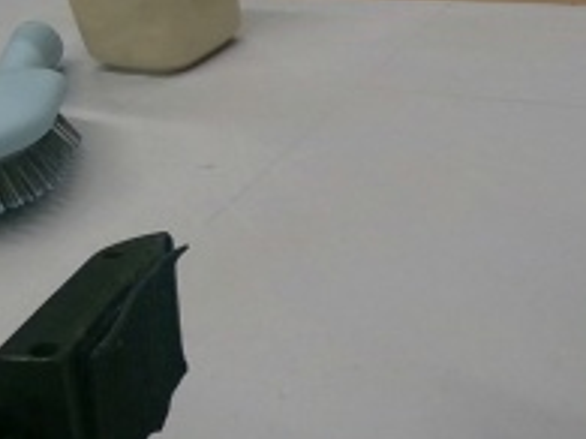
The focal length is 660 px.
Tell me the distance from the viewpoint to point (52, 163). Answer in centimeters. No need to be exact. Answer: 29 cm
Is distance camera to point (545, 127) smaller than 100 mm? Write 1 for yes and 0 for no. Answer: 0
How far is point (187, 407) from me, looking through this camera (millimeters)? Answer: 178 mm
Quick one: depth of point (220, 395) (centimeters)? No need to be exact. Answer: 18 cm
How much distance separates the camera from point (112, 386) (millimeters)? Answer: 76 mm
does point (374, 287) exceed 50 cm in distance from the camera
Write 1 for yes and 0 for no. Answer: 0
